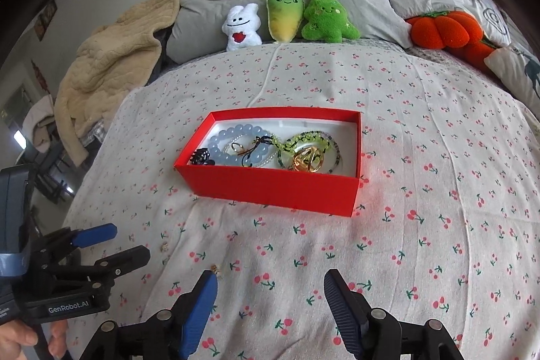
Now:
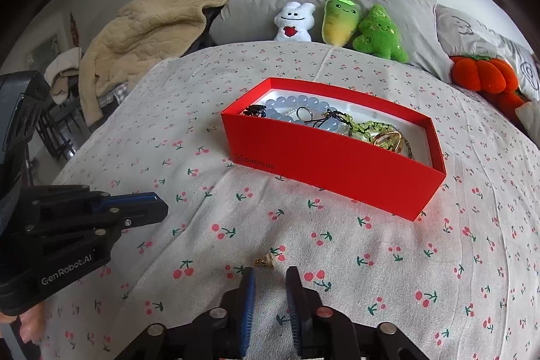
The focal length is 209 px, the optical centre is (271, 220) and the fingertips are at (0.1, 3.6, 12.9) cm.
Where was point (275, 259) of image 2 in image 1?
[233, 271]
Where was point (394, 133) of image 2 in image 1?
[313, 147]
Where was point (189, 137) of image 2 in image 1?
[162, 179]
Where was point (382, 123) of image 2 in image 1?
[311, 132]
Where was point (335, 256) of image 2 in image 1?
[276, 262]
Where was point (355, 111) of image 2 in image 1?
[287, 125]
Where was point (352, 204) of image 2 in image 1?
[290, 214]
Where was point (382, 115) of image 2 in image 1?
[312, 123]
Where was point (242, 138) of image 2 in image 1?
[195, 181]
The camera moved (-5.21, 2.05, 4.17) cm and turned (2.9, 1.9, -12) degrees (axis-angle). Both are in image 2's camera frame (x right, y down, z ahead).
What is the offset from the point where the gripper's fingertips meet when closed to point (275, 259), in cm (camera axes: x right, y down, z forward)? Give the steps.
In image 1: (233, 271)
Lens distortion: small
With the camera's turn undone = (233, 271) rotated by (-2.9, -1.9, 12) degrees = (214, 273)
Disparity in x = 214 - 275 = -61 px
Pixels from centre = 214 - 271 = -57 px
Depth = (focal length × move right - pixels from centre × move ahead) / disparity = (209 × (-5.21) - (-57) × 4.17) / (-61) = (-1088.89 - (-237.69)) / (-61) = -851.2 / (-61) = 14.0 cm
Right of the camera = (x - centre x) × depth / focal length = (275 - 271) × 14.0 / 209 = 0.3 cm
Down from the camera = (y - centre y) × depth / focal length = (259 - 220) × 14.0 / 209 = 2.6 cm
Offset = (right, down, depth) - fingertips = (0.3, 2.6, 14.0) - (0.1, 3.6, 12.9) = (0.2, -1.0, 1.1) cm
Would the fingertips close on that exact spot? maybe
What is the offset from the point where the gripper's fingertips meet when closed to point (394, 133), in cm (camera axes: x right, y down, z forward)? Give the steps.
In image 1: (313, 147)
Lens distortion: too large to triangulate
Depth ≈ 15.0 cm
Right of the camera ≈ 10.9 cm
Down from the camera ≈ -7.6 cm
Offset = (right, down, depth) - fingertips = (10.9, -7.6, 15.0) - (0.1, 3.6, 12.9) = (10.8, -11.2, 2.1) cm
Would the fingertips close on that exact spot? no
